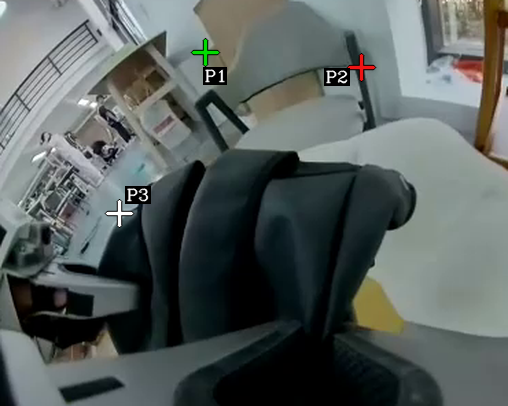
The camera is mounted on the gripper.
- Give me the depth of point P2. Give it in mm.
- 387 millimetres.
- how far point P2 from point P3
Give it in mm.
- 1902 millimetres.
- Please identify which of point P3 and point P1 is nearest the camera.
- Point P1.
